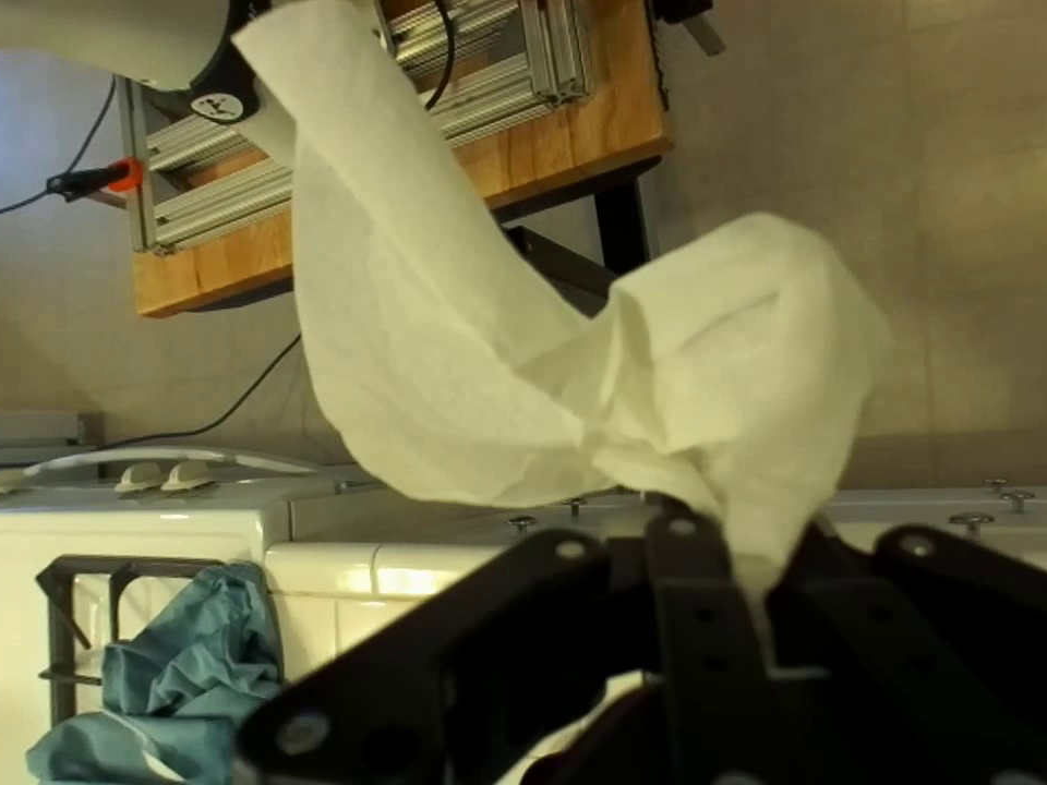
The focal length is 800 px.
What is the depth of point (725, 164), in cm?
150.9
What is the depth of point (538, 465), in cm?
16.1
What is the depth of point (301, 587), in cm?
70.2
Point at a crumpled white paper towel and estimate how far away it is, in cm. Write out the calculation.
Position in the image: (436, 285)
Endpoints: (291, 202), (839, 479)
Apparent size = √((839 − 291)² + (479 − 202)²) = 614 px
Actual size ≈ 11.5 cm
Depth = focal length × actual size / apparent size = 800 × 11.5 / 614 = 15.0 cm
